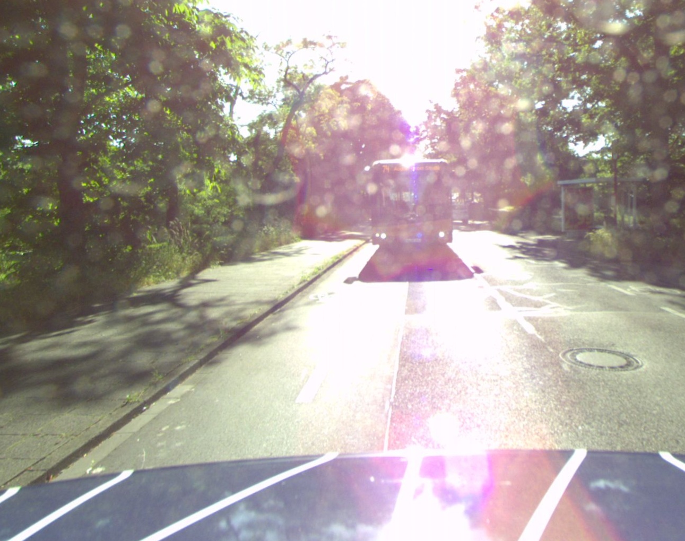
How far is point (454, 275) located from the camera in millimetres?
10937

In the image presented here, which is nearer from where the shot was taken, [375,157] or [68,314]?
[68,314]

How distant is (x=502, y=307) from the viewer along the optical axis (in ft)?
24.6

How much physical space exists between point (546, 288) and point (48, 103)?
9393mm

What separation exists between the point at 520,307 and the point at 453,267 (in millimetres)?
4840

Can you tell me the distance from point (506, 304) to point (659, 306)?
8.22ft

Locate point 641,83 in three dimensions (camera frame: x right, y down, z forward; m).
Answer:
(8.32, -5.13, 11.75)

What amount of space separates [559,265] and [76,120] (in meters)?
11.5

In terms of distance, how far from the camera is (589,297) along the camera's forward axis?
8064mm

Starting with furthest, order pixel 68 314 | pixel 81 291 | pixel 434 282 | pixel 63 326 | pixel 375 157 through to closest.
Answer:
pixel 375 157, pixel 434 282, pixel 81 291, pixel 68 314, pixel 63 326

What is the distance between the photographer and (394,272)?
11736mm

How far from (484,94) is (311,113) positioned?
1038 cm

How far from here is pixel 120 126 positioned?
11527 millimetres

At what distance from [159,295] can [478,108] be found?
23.7 metres

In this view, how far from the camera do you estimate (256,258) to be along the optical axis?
15149mm

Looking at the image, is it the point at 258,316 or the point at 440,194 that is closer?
the point at 258,316

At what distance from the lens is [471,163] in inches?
1961

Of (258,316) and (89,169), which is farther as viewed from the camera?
(89,169)

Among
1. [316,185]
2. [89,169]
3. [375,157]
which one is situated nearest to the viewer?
[89,169]

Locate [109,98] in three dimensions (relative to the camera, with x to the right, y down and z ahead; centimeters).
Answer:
(-491, -375, 1099)

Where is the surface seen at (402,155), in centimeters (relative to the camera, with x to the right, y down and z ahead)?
(568, -1047, 4256)

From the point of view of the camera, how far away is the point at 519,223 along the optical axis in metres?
26.5

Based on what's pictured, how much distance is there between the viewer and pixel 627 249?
11594 millimetres
